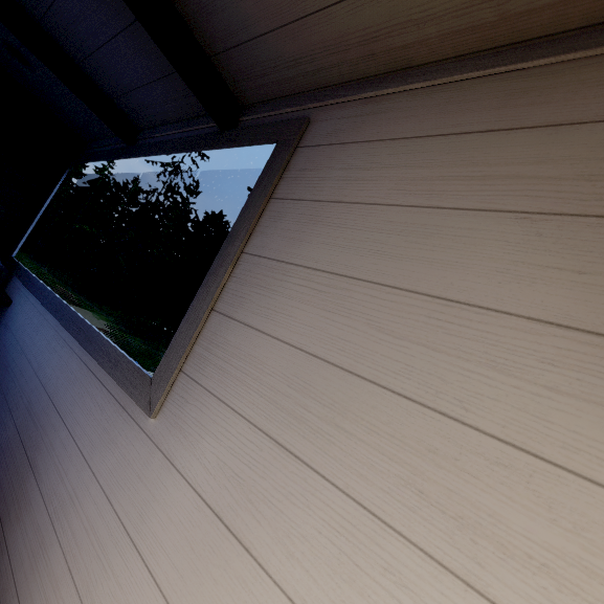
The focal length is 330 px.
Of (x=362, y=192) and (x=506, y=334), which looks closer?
(x=506, y=334)

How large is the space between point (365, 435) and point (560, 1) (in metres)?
1.03

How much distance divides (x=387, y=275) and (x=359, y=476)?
1.44 feet

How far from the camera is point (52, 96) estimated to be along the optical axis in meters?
2.51

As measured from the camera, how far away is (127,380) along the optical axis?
46.7 inches

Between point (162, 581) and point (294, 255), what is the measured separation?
0.89 metres

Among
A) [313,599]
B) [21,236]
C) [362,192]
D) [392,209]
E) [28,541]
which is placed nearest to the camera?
[313,599]

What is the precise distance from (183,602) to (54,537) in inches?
25.4

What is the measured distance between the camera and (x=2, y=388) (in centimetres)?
185

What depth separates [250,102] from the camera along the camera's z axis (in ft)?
4.89

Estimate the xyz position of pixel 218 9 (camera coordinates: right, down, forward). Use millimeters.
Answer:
(-294, -1026, 1171)

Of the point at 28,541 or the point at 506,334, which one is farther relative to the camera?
the point at 28,541

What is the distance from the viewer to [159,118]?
2008mm

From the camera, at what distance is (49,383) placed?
5.10 ft

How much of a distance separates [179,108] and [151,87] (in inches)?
6.7

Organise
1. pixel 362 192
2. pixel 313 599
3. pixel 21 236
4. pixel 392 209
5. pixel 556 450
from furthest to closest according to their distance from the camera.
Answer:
pixel 21 236
pixel 362 192
pixel 392 209
pixel 313 599
pixel 556 450

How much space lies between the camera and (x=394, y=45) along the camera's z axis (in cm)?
98

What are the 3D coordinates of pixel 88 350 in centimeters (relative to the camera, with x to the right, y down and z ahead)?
(-92, 21, 143)

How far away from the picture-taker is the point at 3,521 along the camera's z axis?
1301 millimetres

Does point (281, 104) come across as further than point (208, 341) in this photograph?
Yes

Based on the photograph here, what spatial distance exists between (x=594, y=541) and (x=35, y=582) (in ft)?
4.90

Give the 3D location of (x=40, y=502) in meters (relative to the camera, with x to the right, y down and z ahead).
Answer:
(-0.96, 0.73, 1.22)

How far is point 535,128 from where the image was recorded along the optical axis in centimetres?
75
